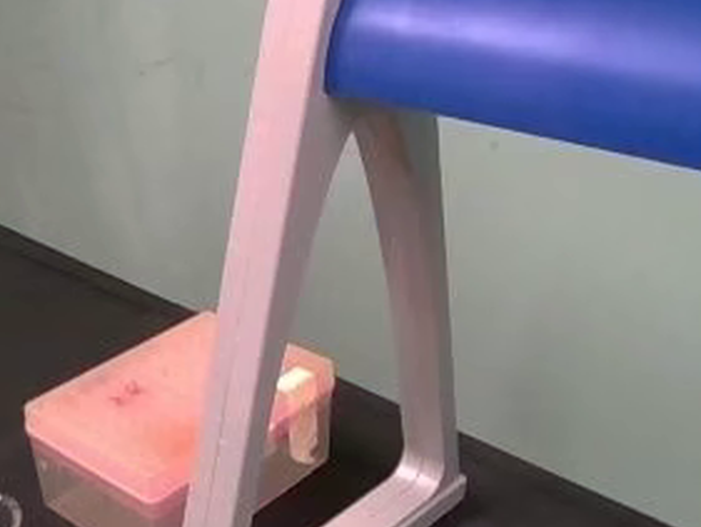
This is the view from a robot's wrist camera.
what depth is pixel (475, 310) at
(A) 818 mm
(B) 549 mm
A
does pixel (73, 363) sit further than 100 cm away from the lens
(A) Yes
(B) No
B
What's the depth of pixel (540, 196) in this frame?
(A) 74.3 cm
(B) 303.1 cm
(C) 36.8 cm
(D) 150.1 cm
A
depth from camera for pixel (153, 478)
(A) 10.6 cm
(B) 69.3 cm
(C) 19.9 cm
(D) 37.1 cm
D
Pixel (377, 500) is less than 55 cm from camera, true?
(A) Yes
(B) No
A
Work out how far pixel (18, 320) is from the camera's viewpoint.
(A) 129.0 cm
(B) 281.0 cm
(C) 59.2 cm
C
